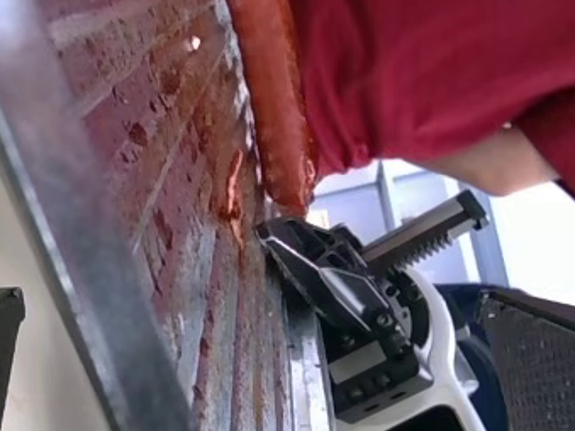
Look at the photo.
is the surface at [531, 324] behind the surface at [379, 9] depth-wise
Return a boolean.
Answer: False
Please tell me the depth of the surface at [480, 116] as seen from the camera.
Answer: Approximately 81.3 centimeters
When you look at this photo, can you tell me which of the two, the surface at [433, 233] or the surface at [418, 124], is positioned farther away from the camera that took it?
Answer: The surface at [418, 124]
